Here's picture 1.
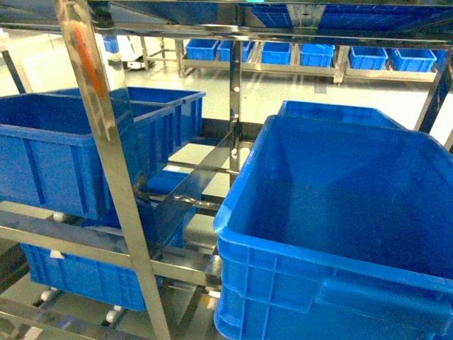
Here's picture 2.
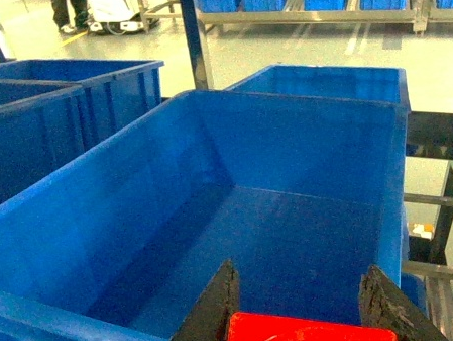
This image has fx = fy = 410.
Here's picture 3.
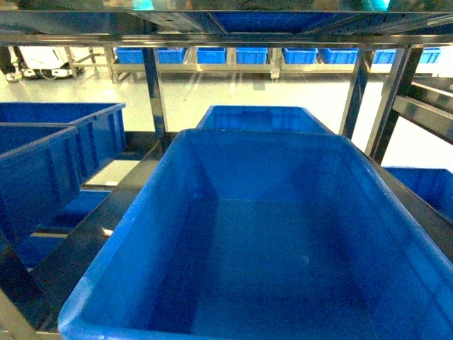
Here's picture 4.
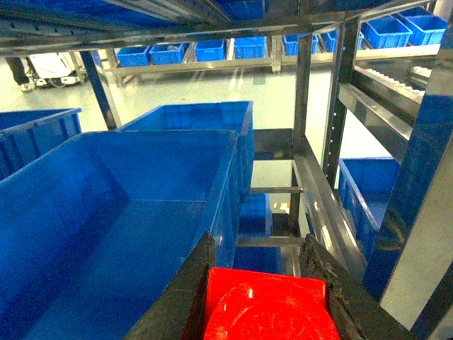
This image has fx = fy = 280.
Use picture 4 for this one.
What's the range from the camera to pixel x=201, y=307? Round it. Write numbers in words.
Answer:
three inches
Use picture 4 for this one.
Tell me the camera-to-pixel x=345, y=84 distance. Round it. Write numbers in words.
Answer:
thirty-one inches
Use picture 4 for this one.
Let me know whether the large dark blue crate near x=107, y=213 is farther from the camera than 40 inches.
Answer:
no
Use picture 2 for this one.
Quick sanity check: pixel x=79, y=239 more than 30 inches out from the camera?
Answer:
no
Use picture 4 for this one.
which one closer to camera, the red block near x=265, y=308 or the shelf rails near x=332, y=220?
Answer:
the red block
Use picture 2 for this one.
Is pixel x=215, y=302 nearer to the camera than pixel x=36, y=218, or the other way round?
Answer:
pixel x=215, y=302
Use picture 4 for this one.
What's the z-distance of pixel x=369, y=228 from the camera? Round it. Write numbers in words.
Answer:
thirty-two inches
